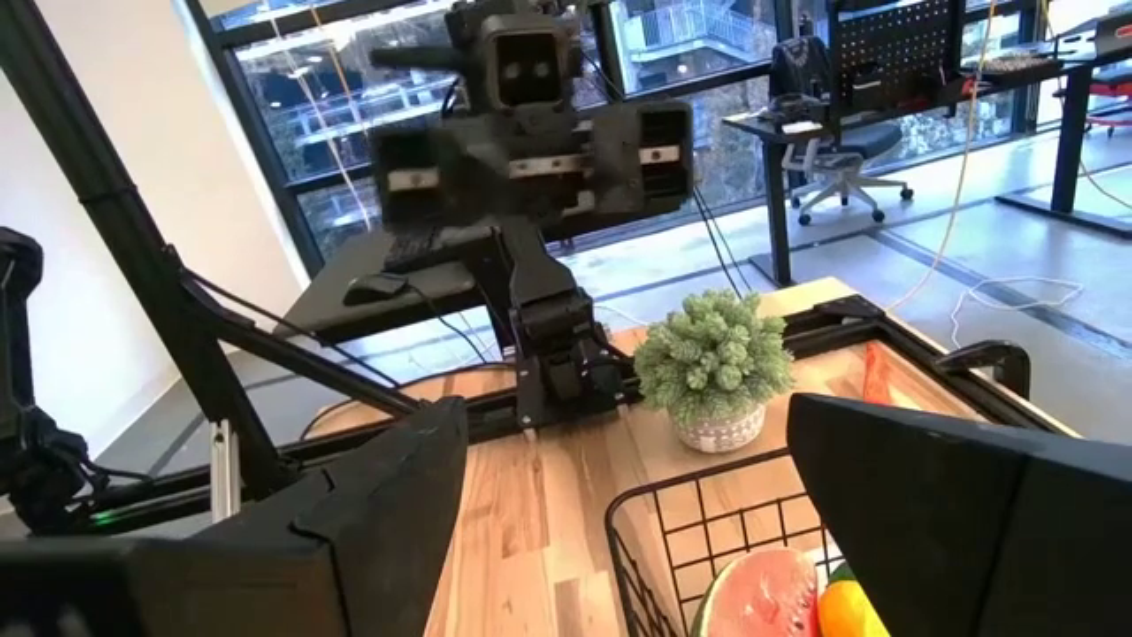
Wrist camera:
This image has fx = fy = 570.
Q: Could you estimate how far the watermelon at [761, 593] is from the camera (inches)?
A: 12.5
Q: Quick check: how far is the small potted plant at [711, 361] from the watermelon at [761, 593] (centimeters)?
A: 20.8
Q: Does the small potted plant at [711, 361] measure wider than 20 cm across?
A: No.
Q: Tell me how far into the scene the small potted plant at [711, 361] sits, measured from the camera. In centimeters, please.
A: 48.9
